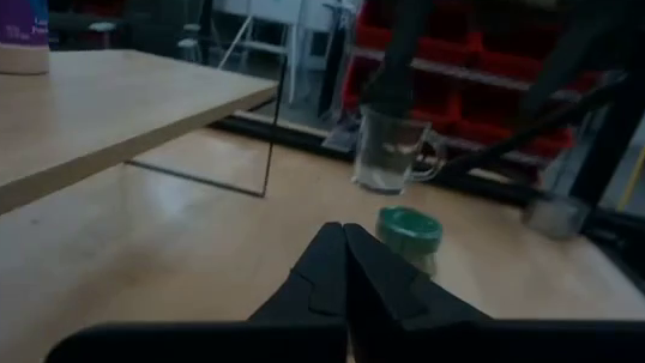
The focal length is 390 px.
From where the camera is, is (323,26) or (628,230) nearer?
(628,230)

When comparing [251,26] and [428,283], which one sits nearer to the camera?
[428,283]

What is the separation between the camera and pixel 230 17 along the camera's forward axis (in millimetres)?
5152

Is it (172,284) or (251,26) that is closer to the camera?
(172,284)

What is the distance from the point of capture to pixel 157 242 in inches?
14.48

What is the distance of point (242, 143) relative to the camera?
68.7 centimetres

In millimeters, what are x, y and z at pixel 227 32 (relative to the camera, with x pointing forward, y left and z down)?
(5242, 1312, -2041)

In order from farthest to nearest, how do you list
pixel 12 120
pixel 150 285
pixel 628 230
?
pixel 628 230, pixel 150 285, pixel 12 120

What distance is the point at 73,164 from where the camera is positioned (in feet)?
0.53

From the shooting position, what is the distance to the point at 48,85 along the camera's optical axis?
0.26m

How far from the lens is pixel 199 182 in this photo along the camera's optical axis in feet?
1.66

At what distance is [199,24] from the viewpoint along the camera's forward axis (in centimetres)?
350.3

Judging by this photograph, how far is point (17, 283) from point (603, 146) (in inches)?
29.02

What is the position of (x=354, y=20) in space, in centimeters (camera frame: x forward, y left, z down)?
(195.3, -15.9, -81.4)

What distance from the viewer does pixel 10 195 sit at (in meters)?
0.13

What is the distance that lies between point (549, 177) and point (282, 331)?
203.2 cm

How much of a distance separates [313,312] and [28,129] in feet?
0.61

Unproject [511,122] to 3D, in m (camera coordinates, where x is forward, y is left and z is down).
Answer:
(1.934, -0.932, -0.291)

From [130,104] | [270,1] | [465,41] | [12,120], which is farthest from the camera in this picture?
[270,1]

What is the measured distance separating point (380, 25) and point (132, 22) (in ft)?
7.61

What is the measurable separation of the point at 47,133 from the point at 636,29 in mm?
294

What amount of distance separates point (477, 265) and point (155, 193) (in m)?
0.39

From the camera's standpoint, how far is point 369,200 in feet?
1.85
